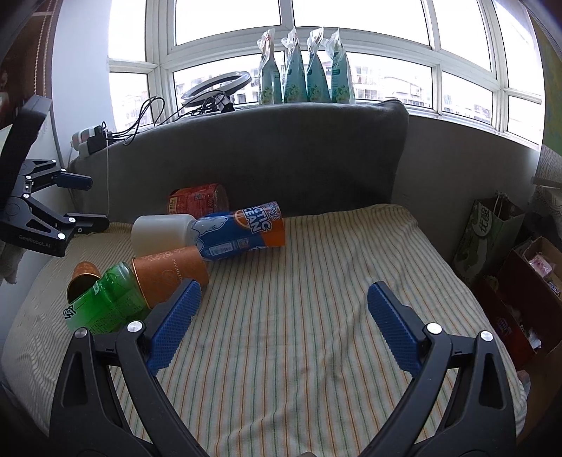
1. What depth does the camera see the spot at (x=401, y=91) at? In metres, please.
0.94 m
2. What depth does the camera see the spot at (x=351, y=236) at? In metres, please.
0.31 m
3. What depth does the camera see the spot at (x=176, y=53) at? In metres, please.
0.78 m
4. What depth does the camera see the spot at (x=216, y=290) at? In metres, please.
0.25 m
